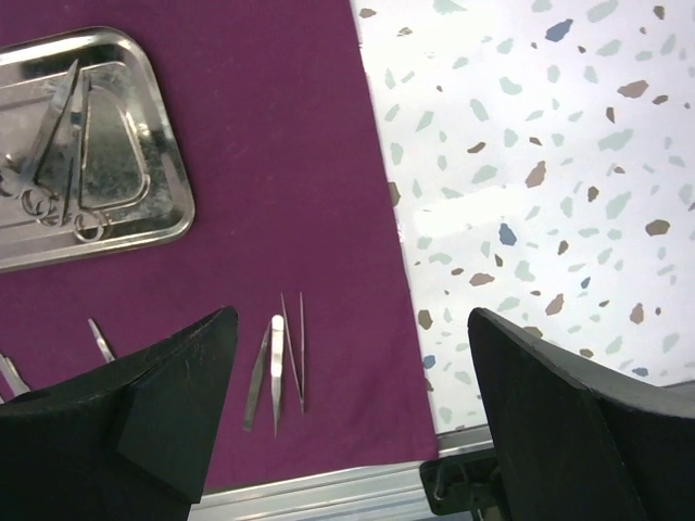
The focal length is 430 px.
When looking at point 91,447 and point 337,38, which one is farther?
point 337,38

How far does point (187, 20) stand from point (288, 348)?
280mm

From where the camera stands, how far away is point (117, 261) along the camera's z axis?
0.378 metres

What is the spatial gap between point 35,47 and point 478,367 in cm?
38.6

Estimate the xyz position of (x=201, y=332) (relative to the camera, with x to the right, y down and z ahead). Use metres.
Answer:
(-0.043, 0.018, 0.117)

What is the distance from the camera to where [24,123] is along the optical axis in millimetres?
337

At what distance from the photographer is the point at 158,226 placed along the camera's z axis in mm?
361

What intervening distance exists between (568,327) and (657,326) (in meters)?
0.080

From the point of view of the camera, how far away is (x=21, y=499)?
0.058m

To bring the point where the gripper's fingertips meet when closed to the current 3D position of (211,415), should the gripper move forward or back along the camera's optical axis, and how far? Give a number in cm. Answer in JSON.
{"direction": "back", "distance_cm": 2.7}

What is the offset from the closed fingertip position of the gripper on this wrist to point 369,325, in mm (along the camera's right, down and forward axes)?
(14, 35, 241)

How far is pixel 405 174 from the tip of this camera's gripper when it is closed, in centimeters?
21.9

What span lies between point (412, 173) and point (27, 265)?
35.0cm

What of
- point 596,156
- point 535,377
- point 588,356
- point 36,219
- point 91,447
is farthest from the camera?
point 588,356

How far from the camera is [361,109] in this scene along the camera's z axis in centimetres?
32.6

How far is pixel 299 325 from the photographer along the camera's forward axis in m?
0.393

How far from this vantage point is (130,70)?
0.320 m

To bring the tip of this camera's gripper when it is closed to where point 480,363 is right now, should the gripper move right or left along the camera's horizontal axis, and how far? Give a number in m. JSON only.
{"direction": "right", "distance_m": 0.041}

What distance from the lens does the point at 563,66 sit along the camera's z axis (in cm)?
31.2

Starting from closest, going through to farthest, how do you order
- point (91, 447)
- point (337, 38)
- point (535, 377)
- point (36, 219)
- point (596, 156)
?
1. point (91, 447)
2. point (535, 377)
3. point (337, 38)
4. point (596, 156)
5. point (36, 219)

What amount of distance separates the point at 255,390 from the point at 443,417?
18.9 cm

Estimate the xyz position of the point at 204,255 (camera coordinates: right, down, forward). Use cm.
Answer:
(-13.2, -1.0, 37.2)

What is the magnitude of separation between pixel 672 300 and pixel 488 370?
343 mm

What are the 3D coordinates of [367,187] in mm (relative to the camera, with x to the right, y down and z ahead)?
(9, -65, 347)

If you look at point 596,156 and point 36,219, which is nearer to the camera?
point 596,156

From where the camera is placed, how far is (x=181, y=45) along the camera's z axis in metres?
0.315

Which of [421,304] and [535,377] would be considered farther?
[421,304]
